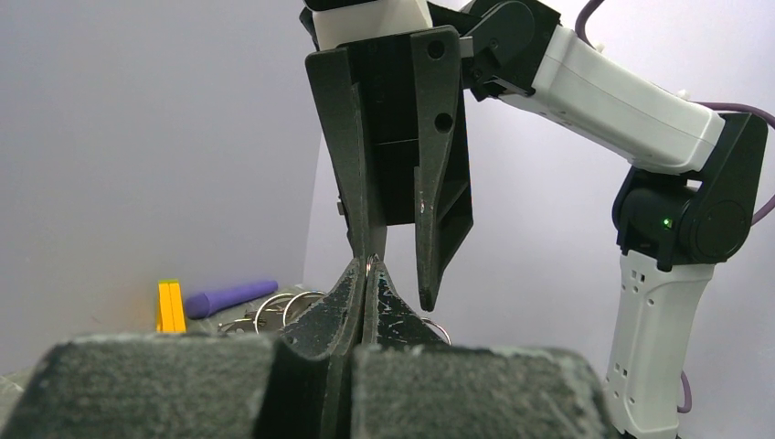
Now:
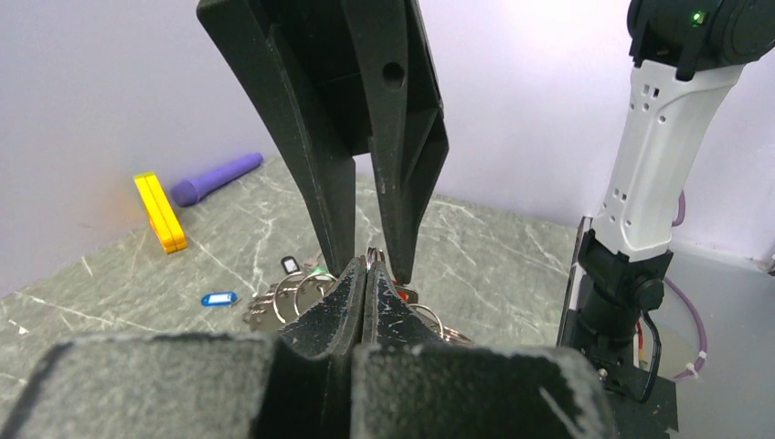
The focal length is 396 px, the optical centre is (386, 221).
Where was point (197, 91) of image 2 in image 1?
[239, 216]
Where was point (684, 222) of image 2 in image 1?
[694, 415]
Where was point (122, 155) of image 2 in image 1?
[157, 259]
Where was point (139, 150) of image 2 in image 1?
[172, 258]
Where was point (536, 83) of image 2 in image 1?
[541, 258]
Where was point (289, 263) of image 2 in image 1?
hidden
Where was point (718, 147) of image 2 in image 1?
[717, 342]
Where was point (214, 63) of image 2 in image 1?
[259, 197]
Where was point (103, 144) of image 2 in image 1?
[144, 247]
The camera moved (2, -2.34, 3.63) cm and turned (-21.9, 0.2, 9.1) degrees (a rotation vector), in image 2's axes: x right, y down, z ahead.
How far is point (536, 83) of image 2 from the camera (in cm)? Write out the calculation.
In image 1: (541, 258)
Lens distortion: small
With the camera's turn undone = (541, 258) rotated by (21.9, -0.2, -9.1) degrees = (539, 77)
Disparity in y = 77 - 83 = -6 px, too small to triangulate
Depth ≈ 67.1 cm
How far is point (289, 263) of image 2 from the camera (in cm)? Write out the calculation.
In image 1: hidden, so can't triangulate
Depth ≈ 62.1 cm
